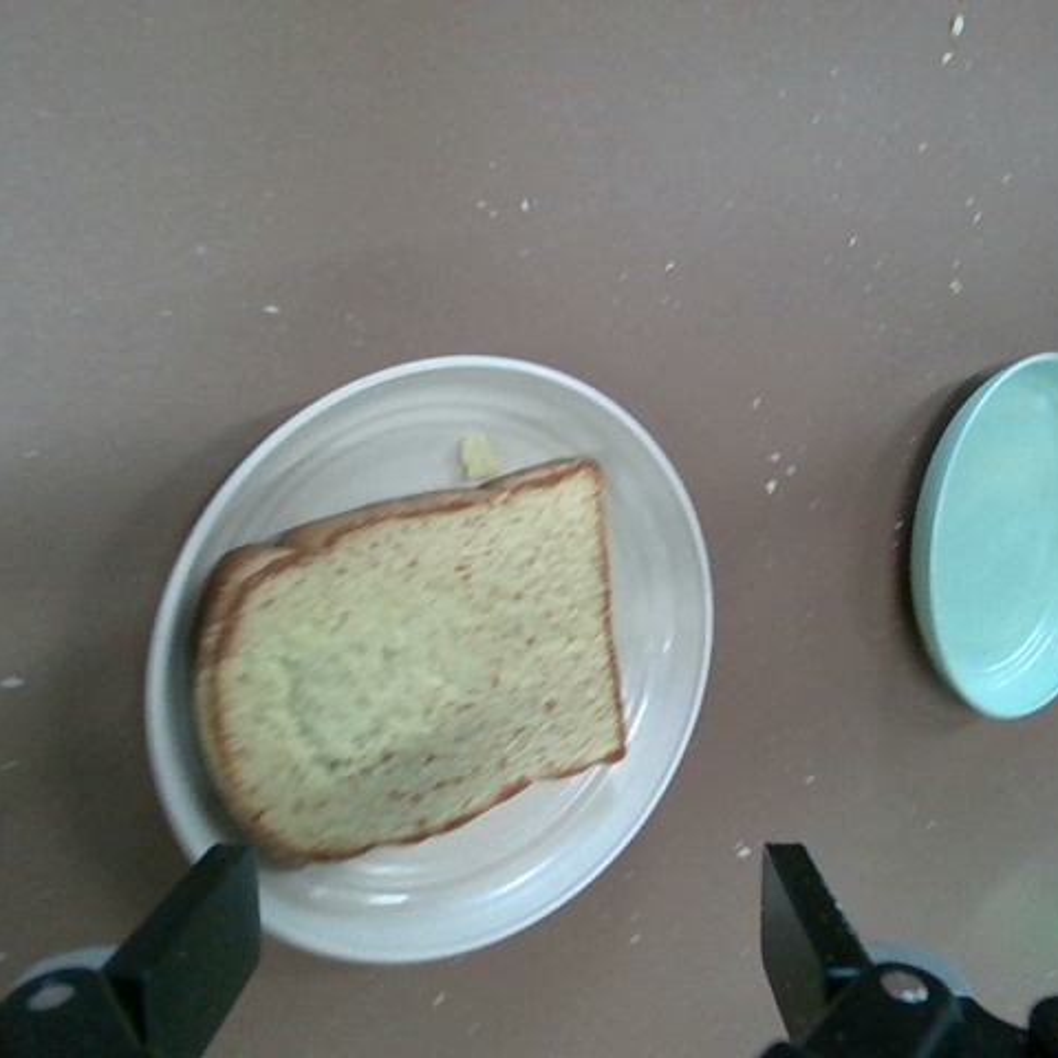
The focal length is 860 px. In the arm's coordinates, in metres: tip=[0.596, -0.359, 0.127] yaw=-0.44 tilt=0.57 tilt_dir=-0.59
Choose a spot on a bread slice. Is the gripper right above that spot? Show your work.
Bread slice: at (415, 660)
Spot straight below the gripper: (334, 694)
Error right in the picture: about 0.027 m
Error up in the picture: about 0.005 m
Picture right, in the arm's axes = (cos(yaw), sin(yaw)) = (cos(-0.44), sin(-0.44)) = (0.905, -0.426)
Picture up, in the arm's axes = (-sin(yaw), cos(yaw)) = (0.426, 0.905)
Move = error right * picture right + error up * picture up = 0.027 * (0.905, -0.426) + 0.005 * (0.426, 0.905) = (0.027, -0.007) m
Target = tip + move = (0.596, -0.359) + (0.027, -0.007) = (0.623, -0.366) m
Length of the move = sqrt(0.027^2 + (-0.007)^2) = 0.028 m
Lined up (within 0.02 m)? 0.028 >= 0.02, so no
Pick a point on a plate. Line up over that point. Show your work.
Plate: at (384, 433)
Spot straight below the gripper: (334, 694)
Error right in the picture: about 0.026 m
Error up in the picture: about 0.077 m
Picture right, in the arm's axes = (cos(yaw), sin(yaw)) = (cos(-0.44), sin(-0.44)) = (0.905, -0.426)
Picture up, in the arm's axes = (-sin(yaw), cos(yaw)) = (0.426, 0.905)
Move = error right * picture right + error up * picture up = 0.026 * (0.905, -0.426) + 0.077 * (0.426, 0.905) = (0.056, 0.059) m
Target = tip + move = (0.596, -0.359) + (0.056, 0.059) = (0.652, -0.300) m
Length of the move = sqrt(0.056^2 + 0.059^2) = 0.081 m
Lined up before moving (within 0.02 m)? 0.081 >= 0.02, so no
